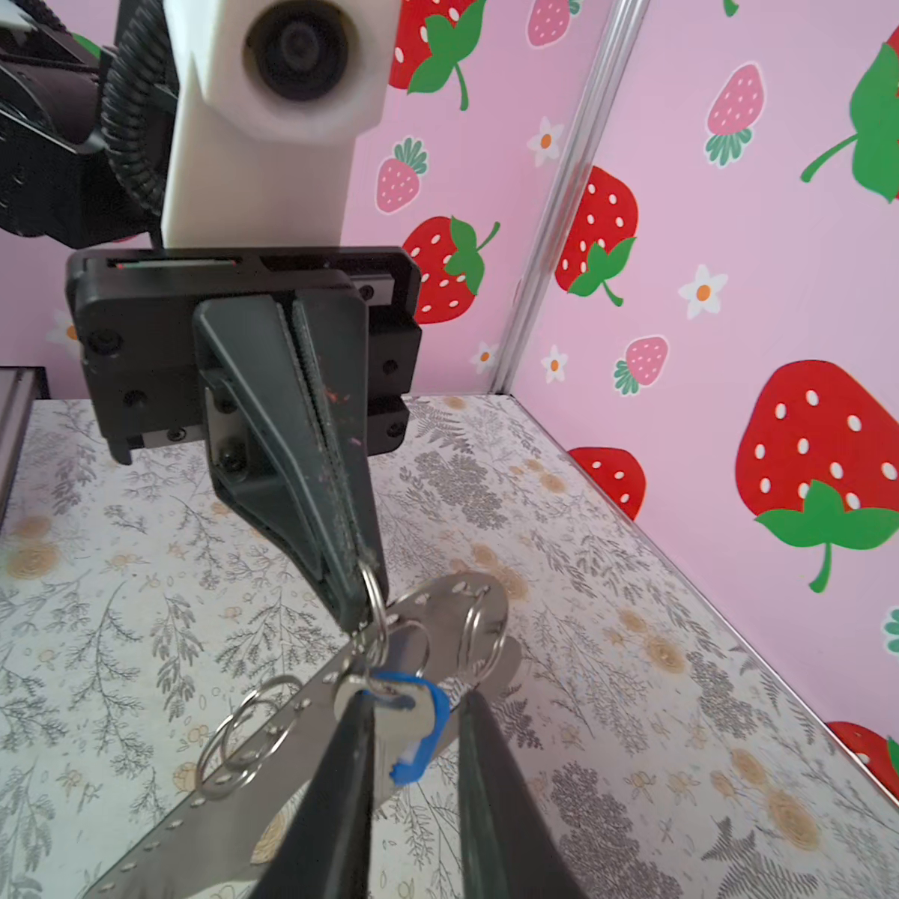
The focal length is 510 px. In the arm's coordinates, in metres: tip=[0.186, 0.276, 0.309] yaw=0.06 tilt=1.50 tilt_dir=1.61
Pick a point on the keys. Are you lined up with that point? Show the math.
Keys: at (410, 705)
Where the gripper would land if lowered straight down: below the image
Offset right in the image ≈ 0.005 m
Offset up in the image ≈ 0.016 m
Image right, in the arm's axes = (cos(yaw), sin(yaw)) = (cos(0.06), sin(0.06)) = (0.998, 0.060)
Image up, in the arm's axes = (-sin(yaw), cos(yaw)) = (-0.060, 0.998)
Move = offset right × image right + offset up × image up = 0.005 × (0.998, 0.060) + 0.016 × (-0.060, 0.998) = (0.004, 0.016) m
New position = tip + move = (0.186, 0.276) + (0.004, 0.016) = (0.190, 0.292) m
Length of the move = √(0.004² + 0.016²) = 0.016 m
Lined up (within 0.02 m)? 0.016 < 0.02, so yes
